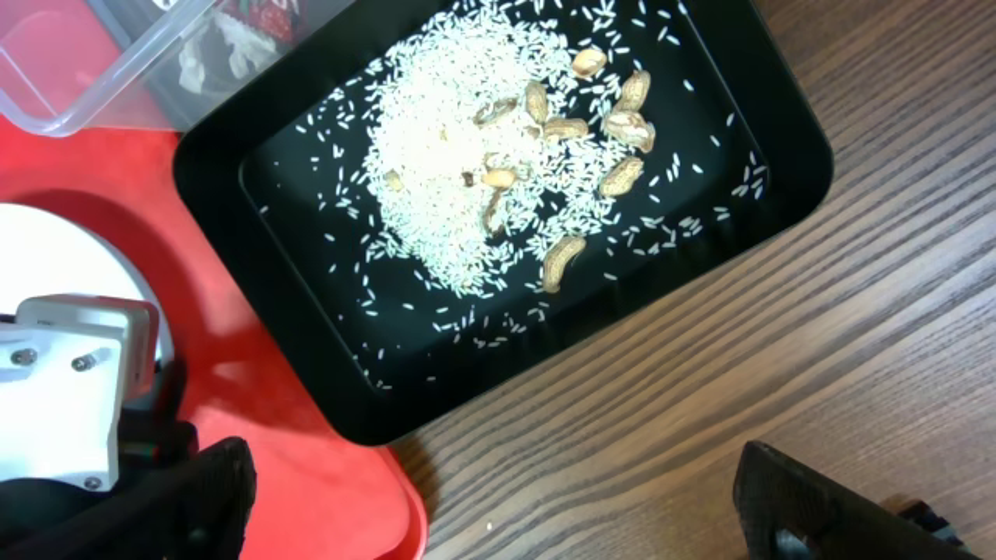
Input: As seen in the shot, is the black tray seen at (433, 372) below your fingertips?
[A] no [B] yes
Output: [A]
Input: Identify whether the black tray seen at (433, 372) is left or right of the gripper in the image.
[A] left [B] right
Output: [A]
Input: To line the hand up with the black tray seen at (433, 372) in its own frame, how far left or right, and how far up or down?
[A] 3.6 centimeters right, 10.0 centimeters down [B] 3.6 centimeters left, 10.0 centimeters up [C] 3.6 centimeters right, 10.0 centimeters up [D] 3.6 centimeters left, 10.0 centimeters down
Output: [D]
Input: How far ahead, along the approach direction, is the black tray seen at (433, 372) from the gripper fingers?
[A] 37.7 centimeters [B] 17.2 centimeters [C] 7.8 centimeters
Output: [B]
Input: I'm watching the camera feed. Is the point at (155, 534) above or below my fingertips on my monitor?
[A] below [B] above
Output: [A]
